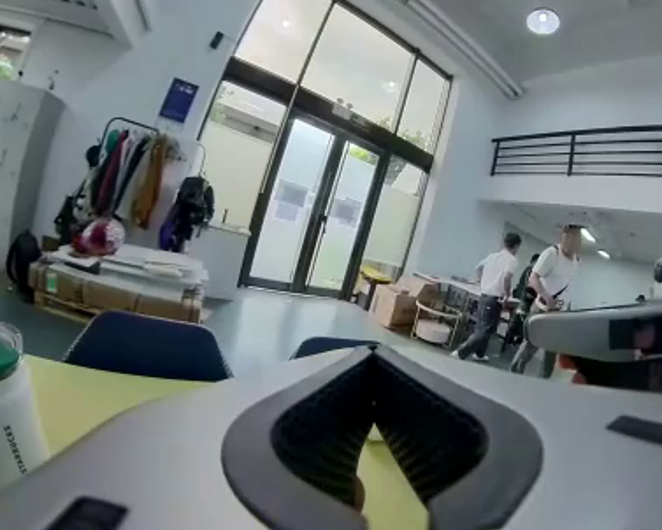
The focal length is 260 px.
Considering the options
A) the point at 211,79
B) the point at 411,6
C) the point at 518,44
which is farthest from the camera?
the point at 518,44

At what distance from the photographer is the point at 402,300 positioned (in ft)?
11.09

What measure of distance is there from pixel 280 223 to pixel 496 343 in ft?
12.24

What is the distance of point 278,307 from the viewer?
319.2 centimetres

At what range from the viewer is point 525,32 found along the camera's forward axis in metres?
2.81

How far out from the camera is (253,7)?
234.8 cm

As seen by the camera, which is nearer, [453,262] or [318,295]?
[318,295]

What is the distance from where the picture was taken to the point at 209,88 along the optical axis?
2.49 meters

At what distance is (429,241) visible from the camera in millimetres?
4219

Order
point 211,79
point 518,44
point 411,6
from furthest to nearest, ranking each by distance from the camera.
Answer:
point 518,44, point 411,6, point 211,79

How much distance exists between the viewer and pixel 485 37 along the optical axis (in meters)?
3.20

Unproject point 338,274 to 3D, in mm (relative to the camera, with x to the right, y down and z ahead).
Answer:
(105, 151, 4090)

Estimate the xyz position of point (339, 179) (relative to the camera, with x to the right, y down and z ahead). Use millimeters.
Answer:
(113, -1235, 3723)

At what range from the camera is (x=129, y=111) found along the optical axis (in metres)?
2.24

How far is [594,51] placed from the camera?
232.9cm

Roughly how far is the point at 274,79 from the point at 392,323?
11.672ft

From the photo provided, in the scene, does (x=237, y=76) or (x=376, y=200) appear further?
(x=376, y=200)

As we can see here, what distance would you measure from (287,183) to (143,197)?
180.9cm

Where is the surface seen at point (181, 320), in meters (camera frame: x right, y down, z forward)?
(-1.098, 0.429, 1.891)

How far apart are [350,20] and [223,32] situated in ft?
6.69

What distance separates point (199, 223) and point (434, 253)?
3.56 meters

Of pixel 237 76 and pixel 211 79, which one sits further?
pixel 237 76

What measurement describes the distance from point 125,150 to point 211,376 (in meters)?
2.49
